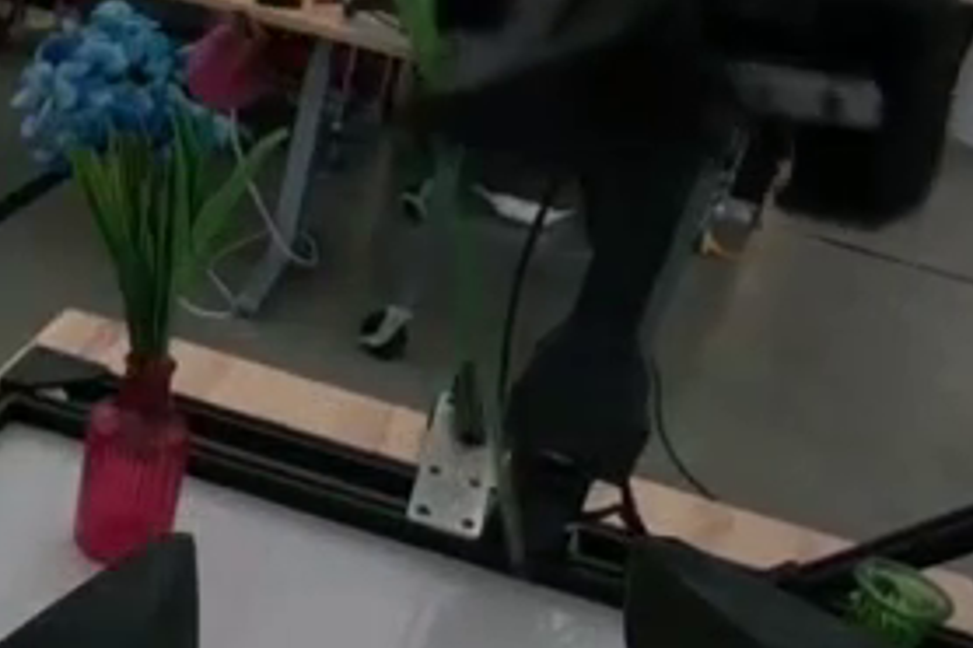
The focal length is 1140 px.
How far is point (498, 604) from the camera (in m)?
0.73
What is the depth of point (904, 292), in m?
4.21
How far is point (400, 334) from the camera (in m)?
3.06
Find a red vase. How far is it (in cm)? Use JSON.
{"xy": [141, 436], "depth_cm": 61.4}
